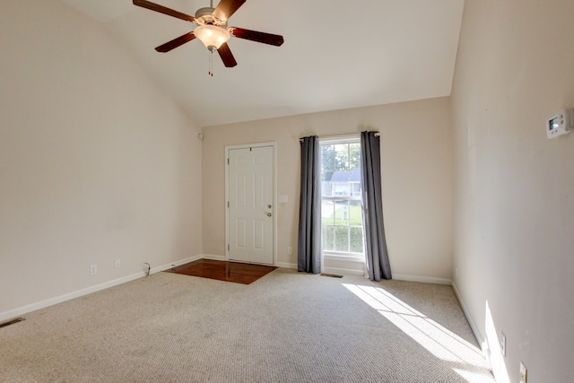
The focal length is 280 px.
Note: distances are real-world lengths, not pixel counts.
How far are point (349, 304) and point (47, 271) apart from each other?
11.0 feet

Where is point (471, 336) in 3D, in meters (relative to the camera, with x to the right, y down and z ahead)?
(1.59, 1.25, 2.41)

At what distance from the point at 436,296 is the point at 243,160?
358cm

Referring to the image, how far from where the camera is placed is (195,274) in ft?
14.2

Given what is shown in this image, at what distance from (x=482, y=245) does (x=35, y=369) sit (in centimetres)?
341

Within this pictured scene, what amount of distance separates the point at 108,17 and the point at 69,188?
7.15ft

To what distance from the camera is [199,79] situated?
4.20m

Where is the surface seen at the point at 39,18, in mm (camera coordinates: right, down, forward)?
(-2656, -1860, 3016)

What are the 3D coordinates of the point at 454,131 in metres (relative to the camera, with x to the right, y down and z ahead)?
(2.10, -0.75, 3.52)

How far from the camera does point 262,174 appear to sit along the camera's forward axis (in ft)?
16.1

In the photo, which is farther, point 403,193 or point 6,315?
point 403,193

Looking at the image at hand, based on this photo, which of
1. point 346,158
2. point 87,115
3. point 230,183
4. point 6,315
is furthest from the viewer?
point 230,183

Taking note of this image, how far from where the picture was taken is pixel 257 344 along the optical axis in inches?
90.0

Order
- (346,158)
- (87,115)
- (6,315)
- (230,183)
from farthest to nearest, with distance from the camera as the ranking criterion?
(230,183), (346,158), (87,115), (6,315)

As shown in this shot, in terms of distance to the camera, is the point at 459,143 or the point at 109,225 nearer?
the point at 459,143

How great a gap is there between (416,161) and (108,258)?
172 inches

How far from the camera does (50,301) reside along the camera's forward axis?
3105mm

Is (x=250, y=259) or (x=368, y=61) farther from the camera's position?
(x=250, y=259)

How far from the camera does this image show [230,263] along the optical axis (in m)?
5.01

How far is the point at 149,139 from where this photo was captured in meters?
4.33

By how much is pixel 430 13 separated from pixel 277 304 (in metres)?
3.44

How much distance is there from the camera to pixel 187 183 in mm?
5105

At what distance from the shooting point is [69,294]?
3.28 meters
